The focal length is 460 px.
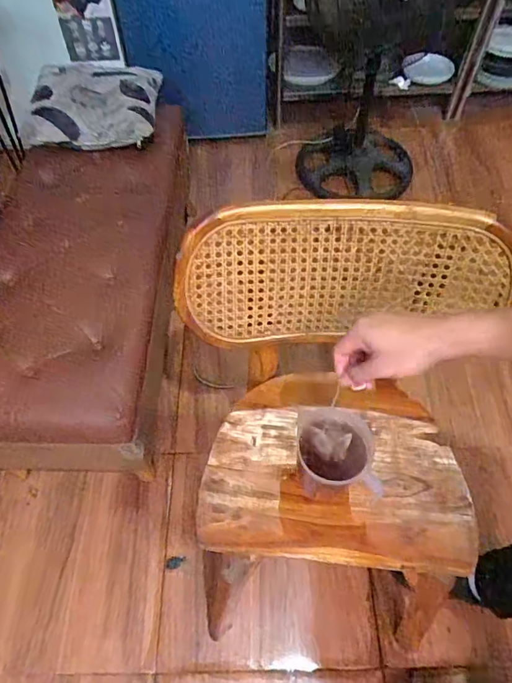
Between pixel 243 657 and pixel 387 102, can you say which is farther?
pixel 387 102

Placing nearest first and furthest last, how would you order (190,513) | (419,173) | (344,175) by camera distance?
(190,513) < (344,175) < (419,173)

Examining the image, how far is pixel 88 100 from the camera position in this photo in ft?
4.125

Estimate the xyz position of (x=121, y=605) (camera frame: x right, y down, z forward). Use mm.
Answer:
(-314, 616, 1080)

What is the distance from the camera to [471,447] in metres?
1.286

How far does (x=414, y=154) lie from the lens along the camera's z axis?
2027mm

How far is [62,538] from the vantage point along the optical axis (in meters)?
1.158

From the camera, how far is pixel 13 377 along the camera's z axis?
3.059 ft

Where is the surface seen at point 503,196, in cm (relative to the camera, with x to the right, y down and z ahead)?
(107.2, -63.1, 201.2)

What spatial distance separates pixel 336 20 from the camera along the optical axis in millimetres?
1588

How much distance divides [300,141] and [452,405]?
51.67 inches

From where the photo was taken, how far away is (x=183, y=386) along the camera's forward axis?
1.346 metres

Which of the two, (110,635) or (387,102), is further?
(387,102)

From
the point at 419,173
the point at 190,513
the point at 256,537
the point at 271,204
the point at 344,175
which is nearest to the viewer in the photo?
the point at 271,204

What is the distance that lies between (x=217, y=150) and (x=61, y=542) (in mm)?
1555

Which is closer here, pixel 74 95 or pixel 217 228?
pixel 217 228

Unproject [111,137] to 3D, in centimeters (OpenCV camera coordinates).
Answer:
(-39.8, -56.2, 128.0)

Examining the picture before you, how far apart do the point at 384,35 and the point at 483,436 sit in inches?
52.17

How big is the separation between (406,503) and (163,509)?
0.662 m

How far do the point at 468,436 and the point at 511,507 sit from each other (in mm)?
213

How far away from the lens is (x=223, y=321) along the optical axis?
72.7 centimetres

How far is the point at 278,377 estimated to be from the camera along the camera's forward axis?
2.950ft

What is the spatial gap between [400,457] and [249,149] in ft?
5.326
